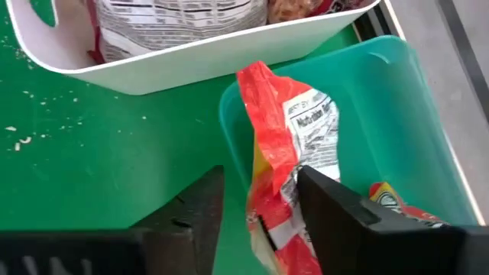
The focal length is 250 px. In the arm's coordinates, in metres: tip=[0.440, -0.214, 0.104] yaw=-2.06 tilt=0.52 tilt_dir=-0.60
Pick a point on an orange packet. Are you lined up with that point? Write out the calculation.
Orange packet: pixel (283, 165)
Spot straight below the gripper: (266, 180)
Gap right in the image ~ 0.004 m
Gap up in the image ~ 0.005 m
Image right, in the arm's axes = (cos(yaw), sin(yaw)) = (cos(-2.06), sin(-2.06)) = (-0.470, -0.883)
Image up, in the arm's axes = (-sin(yaw), cos(yaw)) = (0.883, -0.470)
Move = gap right * image right + gap up * image up = 0.004 * (-0.470, -0.883) + 0.005 * (0.883, -0.470) = (0.003, -0.006) m
Target = tip + move = (0.440, -0.214) + (0.003, -0.006) = (0.443, -0.220) m
Length of the move = sqrt(0.003**2 + (-0.006)**2) = 0.007 m
Lined up (within 0.02 m)? 0.007 < 0.02, so yes
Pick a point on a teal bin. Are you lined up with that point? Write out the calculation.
Teal bin: pixel (398, 114)
Spot straight below the gripper: (266, 180)
Gap right in the image ~ 0.109 m
Gap up in the image ~ 0.047 m
Image right, in the arm's axes = (cos(yaw), sin(yaw)) = (cos(-2.06), sin(-2.06)) = (-0.470, -0.883)
Image up, in the arm's axes = (-sin(yaw), cos(yaw)) = (0.883, -0.470)
Move = gap right * image right + gap up * image up = 0.109 * (-0.470, -0.883) + 0.047 * (0.883, -0.470) = (-0.010, -0.118) m
Target = tip + move = (0.440, -0.214) + (-0.010, -0.118) = (0.430, -0.332) m
Length of the move = sqrt((-0.010)**2 + (-0.118)**2) = 0.118 m
Lined up (within 0.02 m)? 0.118 >= 0.02, so no
